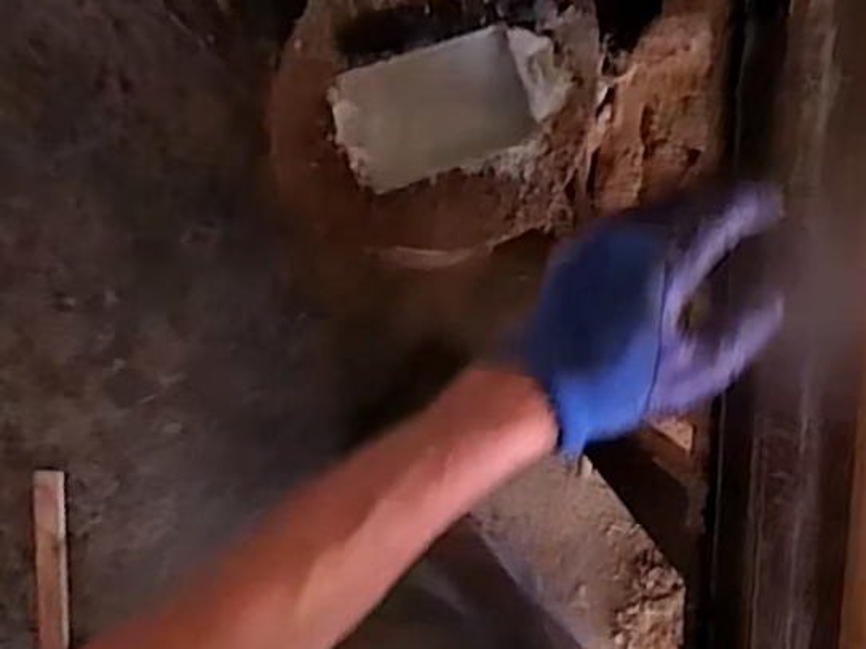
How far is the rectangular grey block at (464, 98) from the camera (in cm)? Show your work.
Edges: (337, 145), (567, 74)
True size ≈ 21.7 cm
Apparent size = sqrt((567 - 337)^2 + (145 - 74)^2) = 241 px
Focal length ≈ 910 px
Depth = focal length * true size / apparent size = 910 * 21.7 / 241 = 81.9 cm
